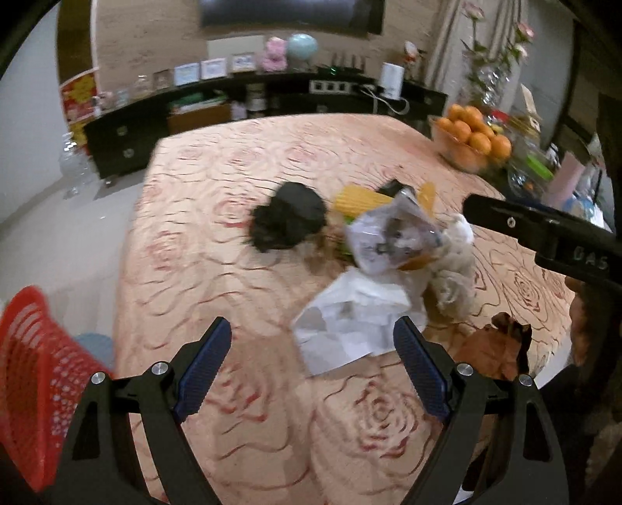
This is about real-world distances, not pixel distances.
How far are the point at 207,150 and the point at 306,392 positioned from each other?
42.4 cm

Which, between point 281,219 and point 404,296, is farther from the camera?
point 281,219

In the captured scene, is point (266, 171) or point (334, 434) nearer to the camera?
point (334, 434)

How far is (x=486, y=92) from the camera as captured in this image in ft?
1.250

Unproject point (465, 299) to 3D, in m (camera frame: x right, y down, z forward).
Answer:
(0.131, 0.035, 0.173)

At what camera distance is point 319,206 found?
21.7cm

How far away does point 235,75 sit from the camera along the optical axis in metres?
0.933

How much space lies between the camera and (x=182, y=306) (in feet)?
0.619

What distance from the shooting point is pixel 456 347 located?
0.178 m

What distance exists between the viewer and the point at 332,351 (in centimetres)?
17.1

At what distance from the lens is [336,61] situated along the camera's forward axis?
3.851ft

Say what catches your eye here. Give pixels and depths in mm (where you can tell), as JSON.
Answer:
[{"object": "white paper", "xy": [350, 323], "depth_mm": 177}, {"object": "red basket", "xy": [31, 389]}]

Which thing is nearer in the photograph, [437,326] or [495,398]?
[495,398]

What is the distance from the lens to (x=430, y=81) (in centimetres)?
140.9

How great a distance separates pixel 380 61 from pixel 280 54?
3.225 feet

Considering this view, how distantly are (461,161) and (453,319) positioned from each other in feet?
1.212

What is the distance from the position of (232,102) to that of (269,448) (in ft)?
4.986

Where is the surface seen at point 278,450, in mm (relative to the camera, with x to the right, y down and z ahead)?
(-22, 130, 123)
